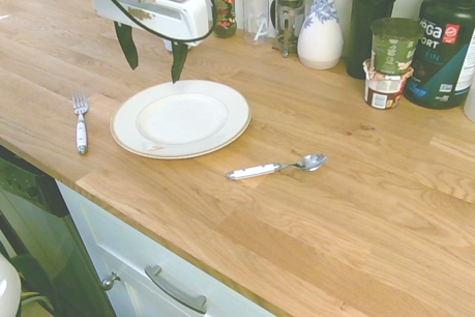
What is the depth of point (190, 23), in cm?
61.4
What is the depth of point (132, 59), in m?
0.736
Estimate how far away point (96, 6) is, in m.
0.672
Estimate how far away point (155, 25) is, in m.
0.649
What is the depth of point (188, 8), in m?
0.597
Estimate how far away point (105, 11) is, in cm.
67.2
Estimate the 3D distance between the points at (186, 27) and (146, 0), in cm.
7.4
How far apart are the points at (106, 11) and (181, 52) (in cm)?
13.6
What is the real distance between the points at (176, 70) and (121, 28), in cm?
11.4
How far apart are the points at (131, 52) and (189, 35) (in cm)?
15.0
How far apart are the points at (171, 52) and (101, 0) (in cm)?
13.4
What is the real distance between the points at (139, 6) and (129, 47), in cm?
9.8
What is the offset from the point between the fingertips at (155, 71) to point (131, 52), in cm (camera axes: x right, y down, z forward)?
-3.7, -3.1, -2.0
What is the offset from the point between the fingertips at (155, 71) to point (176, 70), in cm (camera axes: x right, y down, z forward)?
4.6, 0.5, -3.9
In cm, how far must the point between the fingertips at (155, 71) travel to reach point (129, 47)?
6.1
